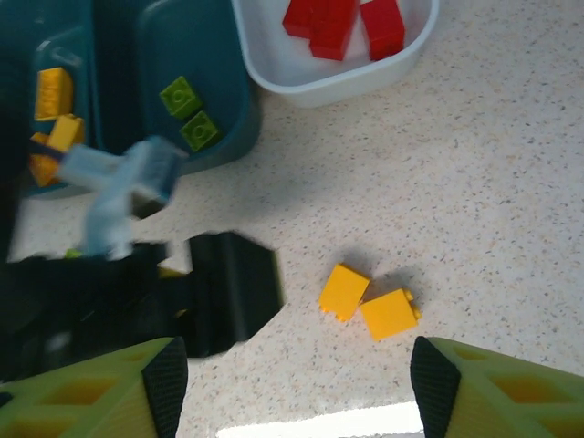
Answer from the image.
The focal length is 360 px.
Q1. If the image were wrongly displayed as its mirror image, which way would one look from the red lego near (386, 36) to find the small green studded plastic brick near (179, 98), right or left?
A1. right

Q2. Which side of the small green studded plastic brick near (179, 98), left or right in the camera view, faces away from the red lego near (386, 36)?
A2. left

